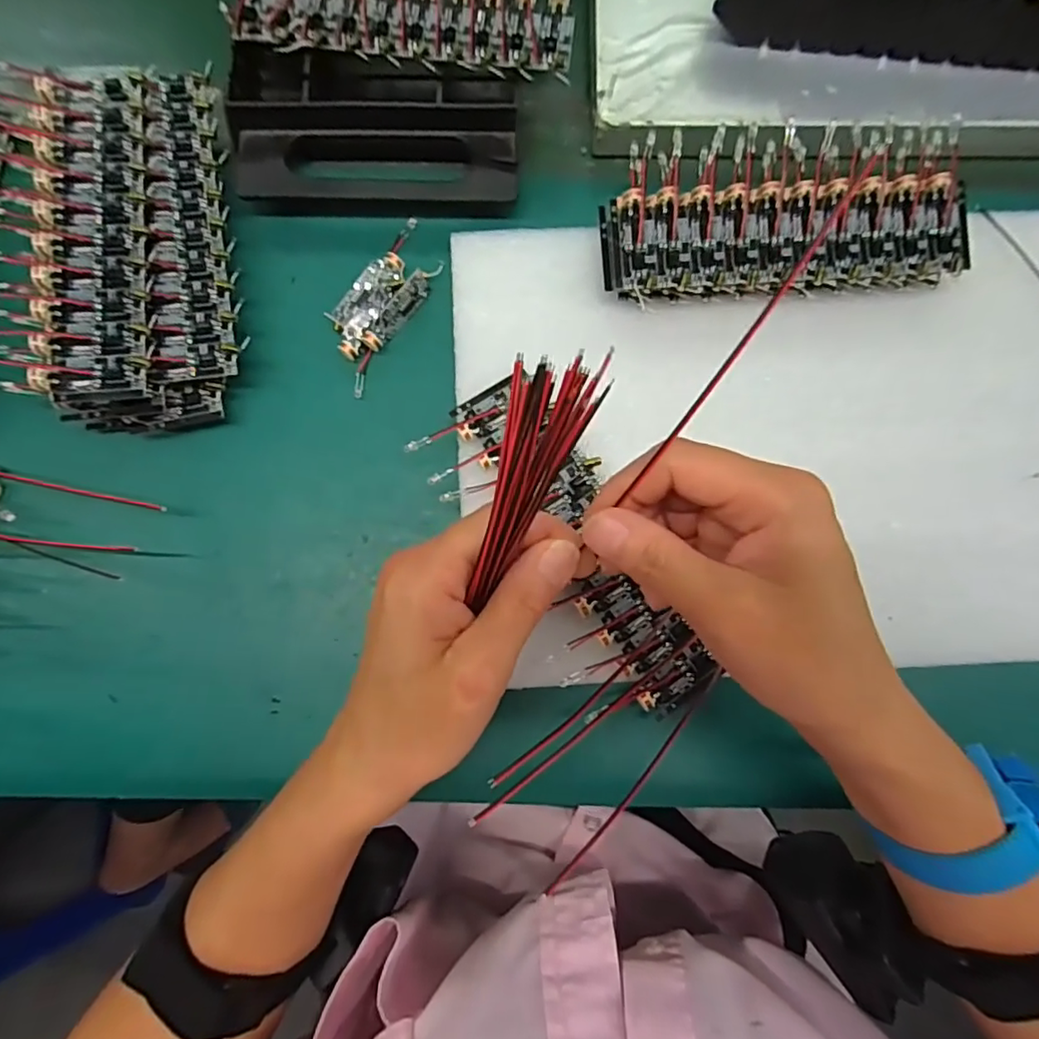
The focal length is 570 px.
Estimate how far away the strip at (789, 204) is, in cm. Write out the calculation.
Edge pixels: (600, 218), (965, 199)
Actual span: about 17.2 cm
Span in the image = sqrt((965 - 600)^2 + (218 - 199)^2) = 365 px
Distance = focal length * actual span / span in the image = 570 * 17.2 / 365 = 26.9 cm
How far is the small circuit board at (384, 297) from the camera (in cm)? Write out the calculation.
Edge pixels: (442, 264), (354, 395)
Actual span: about 7.7 cm
Span in the image = sqrt((442 - 354)^2 + (395 - 264)^2) = 158 px
Distance = focal length * actual span / span in the image = 570 * 7.7 / 158 = 27.8 cm
